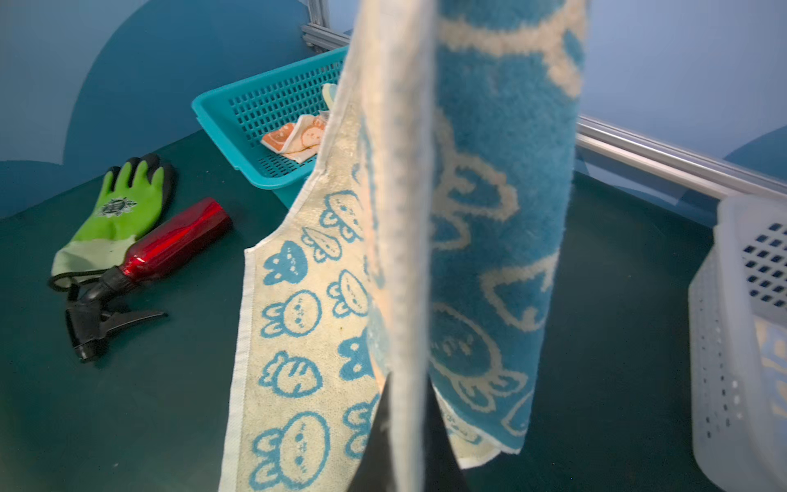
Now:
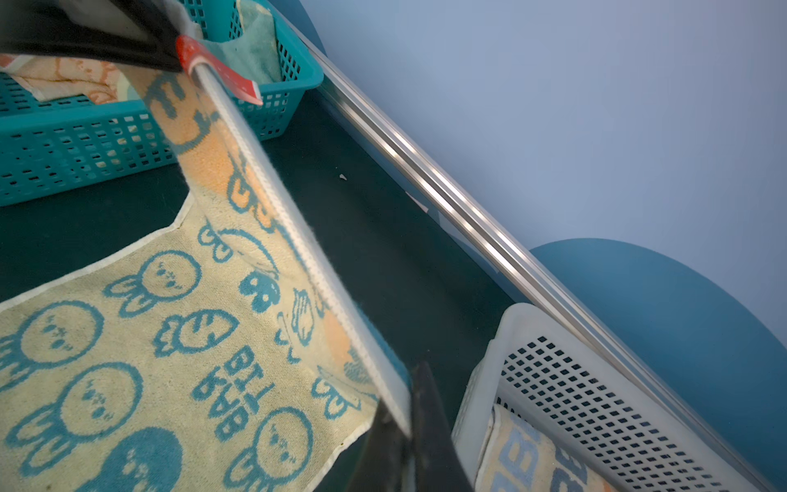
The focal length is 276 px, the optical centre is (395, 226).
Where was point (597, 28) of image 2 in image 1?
out of view
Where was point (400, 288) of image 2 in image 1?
[577, 231]
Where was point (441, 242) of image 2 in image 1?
[600, 190]
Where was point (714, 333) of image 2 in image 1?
out of view
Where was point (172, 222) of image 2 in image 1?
hidden
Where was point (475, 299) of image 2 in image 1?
[660, 230]
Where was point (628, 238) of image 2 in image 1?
out of view
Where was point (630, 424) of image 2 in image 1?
out of view
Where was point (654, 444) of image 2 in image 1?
out of view
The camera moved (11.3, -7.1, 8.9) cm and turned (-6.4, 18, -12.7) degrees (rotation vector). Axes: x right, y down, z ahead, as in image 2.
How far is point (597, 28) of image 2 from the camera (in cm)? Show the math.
Match in image 1: out of view, so can't triangulate
Estimated depth ≈ 23.0 cm
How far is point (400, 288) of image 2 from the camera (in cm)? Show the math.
Match in image 1: (577, 231)
Lens distortion: small
With the camera's turn undone = (577, 231) rotated by (6.4, -18, 12.7) degrees = (470, 227)
Shift in x = 470 - 400 = 70 px
Pixels from centre = 470 - 395 = 75 px
Depth = (focal length × move right - pixels from centre × move ahead) / shift = (276 × 11.3 - 75 × 8.9) / 70 = (3118.8 - 667.5) / 70 = 2451.3 / 70 = 35.0 cm
